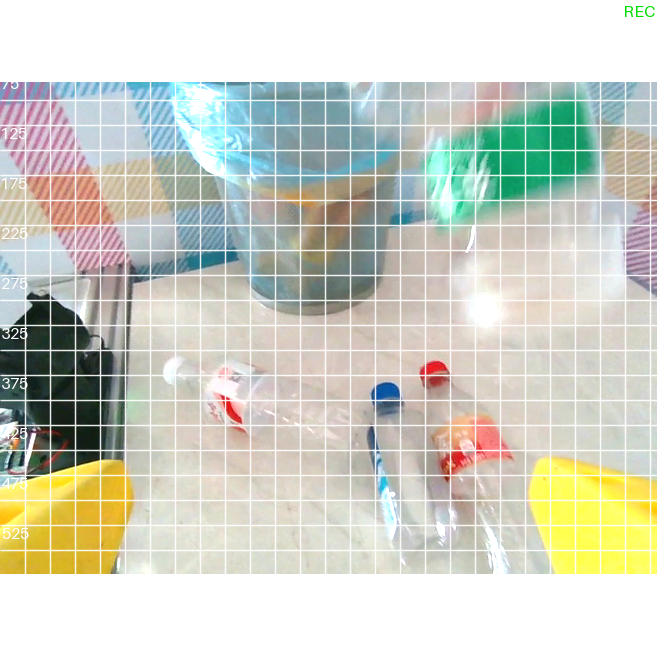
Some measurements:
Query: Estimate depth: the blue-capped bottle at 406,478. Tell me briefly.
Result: It's 33.0 centimetres away.
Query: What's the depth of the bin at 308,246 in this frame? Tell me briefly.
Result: Maybe 47.5 centimetres.
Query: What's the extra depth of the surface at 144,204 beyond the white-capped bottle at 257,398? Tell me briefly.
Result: Just about 23.9 centimetres.
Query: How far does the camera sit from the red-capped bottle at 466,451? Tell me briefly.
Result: The red-capped bottle at 466,451 sits about 33.5 centimetres away.
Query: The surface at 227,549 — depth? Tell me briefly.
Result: About 34.3 centimetres.
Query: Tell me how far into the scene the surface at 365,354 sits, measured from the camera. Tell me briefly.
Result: I'd estimate 50.1 centimetres.
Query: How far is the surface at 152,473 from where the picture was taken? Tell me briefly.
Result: The camera is 39.7 centimetres from the surface at 152,473.
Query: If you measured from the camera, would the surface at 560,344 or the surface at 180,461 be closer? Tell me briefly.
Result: the surface at 180,461
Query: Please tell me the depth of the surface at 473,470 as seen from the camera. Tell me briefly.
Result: The camera is 32.9 centimetres from the surface at 473,470.
